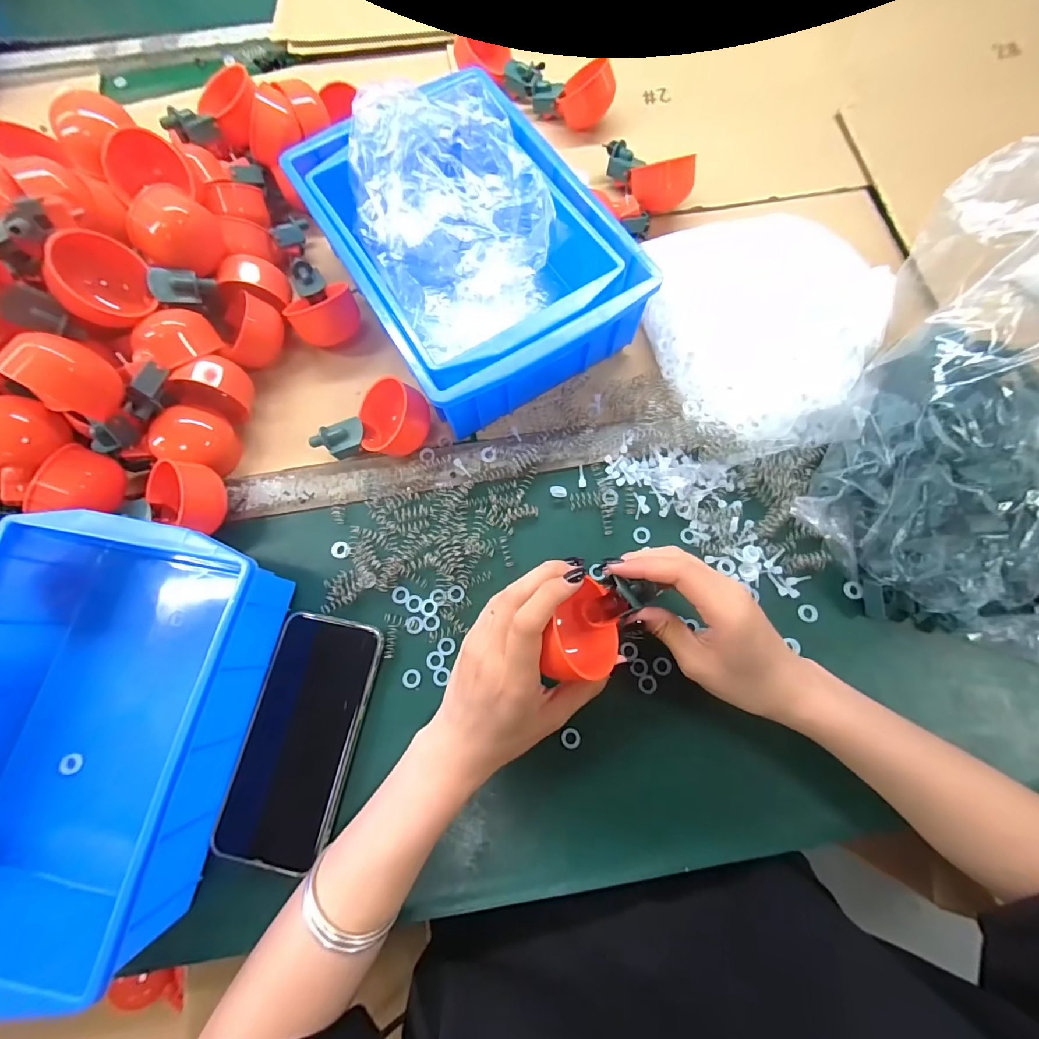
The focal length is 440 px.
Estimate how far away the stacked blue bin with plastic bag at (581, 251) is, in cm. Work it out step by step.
Opposite edges: (333, 124), (518, 409)
True span ≈ 29.9 cm
Span in pixels = sqrt((518 - 333)^2 + (409 - 124)^2) = 340 px
Distance = focal length * true span / span in pixels = 440 * 29.9 / 340 = 38.7 cm
